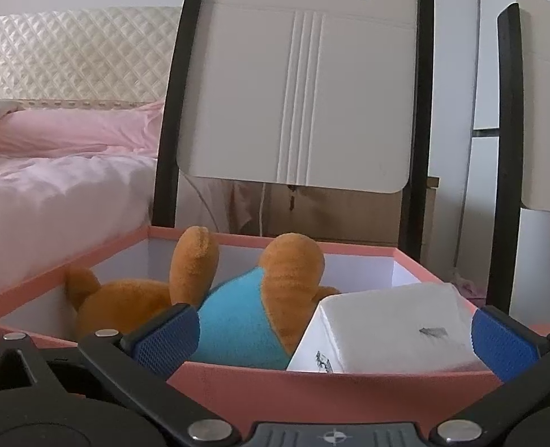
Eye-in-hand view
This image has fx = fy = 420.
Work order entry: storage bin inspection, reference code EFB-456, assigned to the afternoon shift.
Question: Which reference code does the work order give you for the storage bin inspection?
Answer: The reference code is EFB-456.

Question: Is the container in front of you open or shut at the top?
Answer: It is open at the top.

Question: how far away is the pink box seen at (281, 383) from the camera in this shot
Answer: 16.4 centimetres.

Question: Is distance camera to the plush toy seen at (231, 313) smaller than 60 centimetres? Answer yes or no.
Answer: Yes.

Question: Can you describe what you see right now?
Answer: I see an open pink box holding an orange and blue plush toy and a white package, with chairs and a bed with pink bedding behind it.

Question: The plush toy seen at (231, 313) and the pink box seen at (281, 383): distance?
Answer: 9.2 centimetres.

